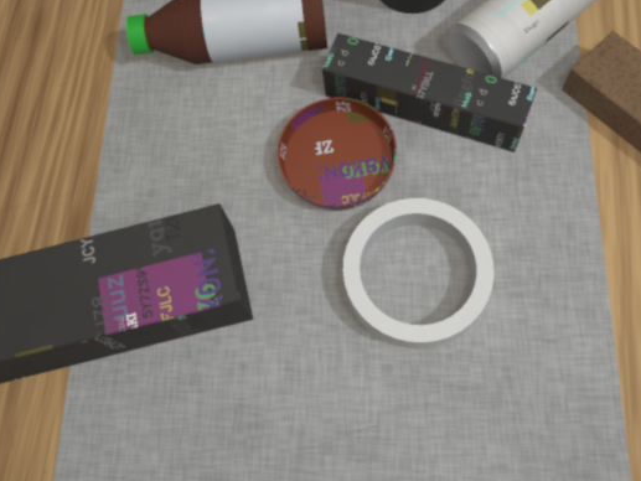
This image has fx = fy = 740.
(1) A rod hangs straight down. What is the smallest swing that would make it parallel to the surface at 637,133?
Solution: 0°
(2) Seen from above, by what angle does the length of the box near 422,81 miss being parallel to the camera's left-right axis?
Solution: 21°
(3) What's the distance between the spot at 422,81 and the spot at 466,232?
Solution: 11.0 centimetres
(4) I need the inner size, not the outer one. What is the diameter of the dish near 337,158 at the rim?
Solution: 8.3 centimetres
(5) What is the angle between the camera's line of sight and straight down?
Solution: 19°
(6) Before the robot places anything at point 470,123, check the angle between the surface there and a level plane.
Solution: 90°
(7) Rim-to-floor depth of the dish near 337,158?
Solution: 1.4 centimetres
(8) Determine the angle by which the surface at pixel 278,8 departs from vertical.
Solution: 68°
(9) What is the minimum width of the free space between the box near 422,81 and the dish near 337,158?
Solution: 0.4 centimetres
